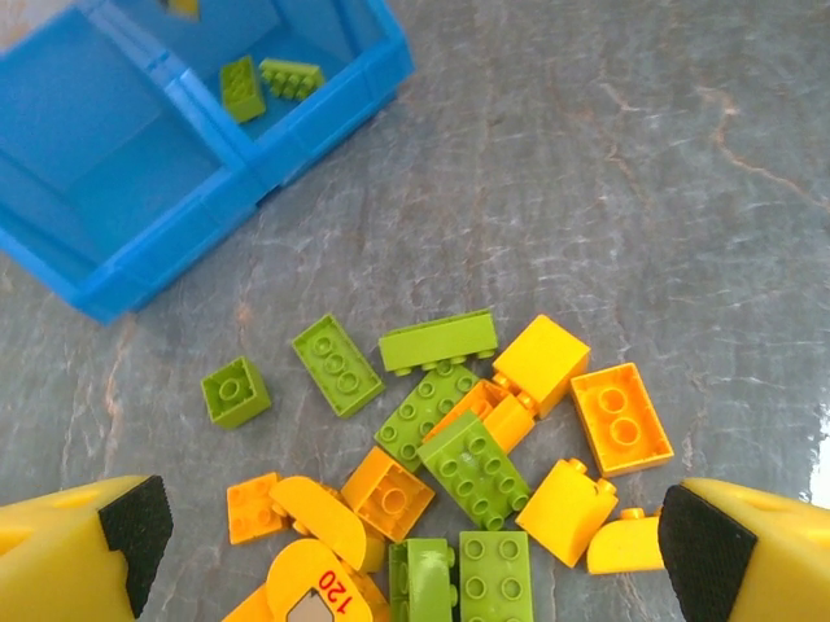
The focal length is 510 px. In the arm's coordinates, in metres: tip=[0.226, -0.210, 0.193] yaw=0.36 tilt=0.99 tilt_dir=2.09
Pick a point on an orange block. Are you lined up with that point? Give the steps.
Orange block: pixel (624, 428)
Going straight down, the gripper lands at: (506, 562)
Gap right in the image ≈ 0.061 m
Gap up in the image ≈ 0.057 m
Image right, in the arm's axes = (cos(yaw), sin(yaw)) = (cos(0.36), sin(0.36)) = (0.936, 0.352)
Image up, in the arm's axes = (-sin(yaw), cos(yaw)) = (-0.352, 0.936)
Move = gap right × image right + gap up × image up = 0.061 × (0.936, 0.352) + 0.057 × (-0.352, 0.936) = (0.037, 0.075) m
New position = tip + move = (0.226, -0.210) + (0.037, 0.075) = (0.263, -0.135) m
Distance to move = √(0.037² + 0.075²) = 0.084 m
Lined up (within 0.02 m)? 0.084 ≥ 0.02, so no
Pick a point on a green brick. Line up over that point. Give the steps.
Green brick: pixel (330, 355)
Going straight down, the gripper lands at: (506, 562)
Gap right in the image ≈ -0.098 m
Gap up in the image ≈ 0.117 m
Image right, in the arm's axes = (cos(yaw), sin(yaw)) = (cos(0.36), sin(0.36)) = (0.936, 0.352)
Image up, in the arm's axes = (-sin(yaw), cos(yaw)) = (-0.352, 0.936)
Move = gap right × image right + gap up × image up = -0.098 × (0.936, 0.352) + 0.117 × (-0.352, 0.936) = (-0.133, 0.075) m
New position = tip + move = (0.226, -0.210) + (-0.133, 0.075) = (0.093, -0.135) m
Distance to move = √((-0.133)² + 0.075²) = 0.153 m
Already lined up (within 0.02 m)? 0.153 ≥ 0.02, so no
